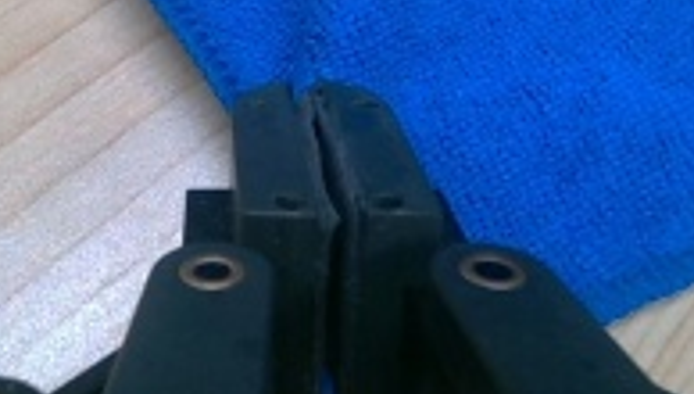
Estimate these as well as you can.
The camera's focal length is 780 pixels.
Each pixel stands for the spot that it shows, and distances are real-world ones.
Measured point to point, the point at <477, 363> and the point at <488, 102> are 5.6 cm apart.
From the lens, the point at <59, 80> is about 12.1 cm away.
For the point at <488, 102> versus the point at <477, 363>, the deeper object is the point at <488, 102>.
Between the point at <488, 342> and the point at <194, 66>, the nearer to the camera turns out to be the point at <488, 342>.
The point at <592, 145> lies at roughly 11.3 cm from the camera.
